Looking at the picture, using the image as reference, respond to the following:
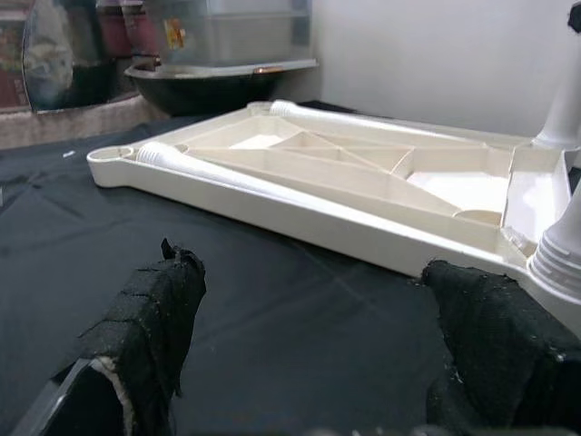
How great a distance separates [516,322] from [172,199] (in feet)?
1.175

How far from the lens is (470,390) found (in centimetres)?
8.1

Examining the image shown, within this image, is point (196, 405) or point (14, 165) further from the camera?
point (14, 165)

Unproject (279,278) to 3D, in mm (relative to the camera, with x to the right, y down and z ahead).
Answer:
(-11, 44, 272)

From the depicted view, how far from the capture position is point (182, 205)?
37.6 centimetres

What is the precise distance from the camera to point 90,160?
16.22 inches

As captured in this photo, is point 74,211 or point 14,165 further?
point 14,165

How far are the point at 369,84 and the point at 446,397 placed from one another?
0.696 metres

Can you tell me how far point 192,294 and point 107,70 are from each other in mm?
954

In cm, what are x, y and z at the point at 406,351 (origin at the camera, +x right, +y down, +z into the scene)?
(6.4, 7.6, 21.2)

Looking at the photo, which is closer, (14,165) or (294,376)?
(294,376)

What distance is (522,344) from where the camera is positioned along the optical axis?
65 millimetres

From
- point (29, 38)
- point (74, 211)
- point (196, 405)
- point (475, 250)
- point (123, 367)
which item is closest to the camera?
point (123, 367)

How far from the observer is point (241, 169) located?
0.379 meters

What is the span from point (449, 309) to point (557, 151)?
428 mm

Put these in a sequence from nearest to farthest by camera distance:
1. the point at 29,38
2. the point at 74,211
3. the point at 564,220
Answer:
the point at 564,220 → the point at 74,211 → the point at 29,38

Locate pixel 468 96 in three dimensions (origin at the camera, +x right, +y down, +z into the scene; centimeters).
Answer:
(27.5, -19.1, 58.0)

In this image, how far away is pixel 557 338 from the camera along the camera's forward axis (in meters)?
0.061

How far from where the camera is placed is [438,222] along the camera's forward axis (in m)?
0.279

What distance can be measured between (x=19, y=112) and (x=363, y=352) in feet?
2.878

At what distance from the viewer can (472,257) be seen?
235mm

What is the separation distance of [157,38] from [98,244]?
608mm

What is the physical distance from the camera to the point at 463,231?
0.271m
